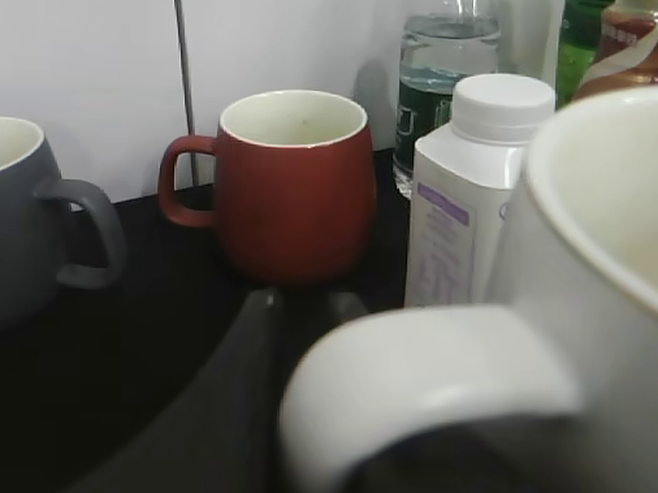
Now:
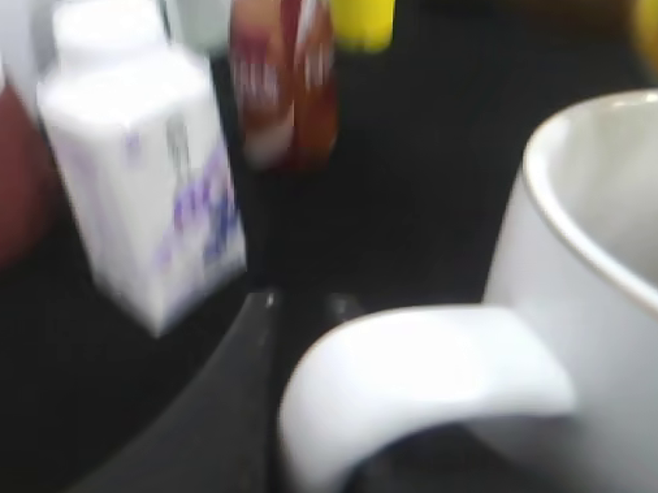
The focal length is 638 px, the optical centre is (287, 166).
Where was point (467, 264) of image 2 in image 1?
out of view
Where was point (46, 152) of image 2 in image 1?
[373, 192]
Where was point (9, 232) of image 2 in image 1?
[337, 254]
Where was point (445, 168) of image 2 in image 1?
out of view
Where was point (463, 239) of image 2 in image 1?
out of view
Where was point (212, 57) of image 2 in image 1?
hidden
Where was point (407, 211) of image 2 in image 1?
out of view
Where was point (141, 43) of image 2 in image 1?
[534, 124]
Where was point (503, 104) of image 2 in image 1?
out of view
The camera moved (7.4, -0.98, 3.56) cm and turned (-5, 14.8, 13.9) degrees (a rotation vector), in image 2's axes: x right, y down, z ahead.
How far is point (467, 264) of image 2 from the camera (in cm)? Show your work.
Match in image 1: out of view, so can't triangulate
Depth by eye ≈ 27.5 cm
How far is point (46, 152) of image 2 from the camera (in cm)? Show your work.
Match in image 1: (373, 192)
Lens distortion: small
Without the rotation = (373, 192) rotated by (5, -14.8, -13.9) degrees = (206, 135)
Disparity in x = 206 - 46 = 160 px
Pixels from centre = 206 - 287 = -81 px
Depth = (focal length * move right - pixels from centre * move ahead) / disparity = (638 * 7.4 - (-81) * 3.56) / 160 = (4721.2 - (-288.36)) / 160 = 5009.56 / 160 = 31.3 cm
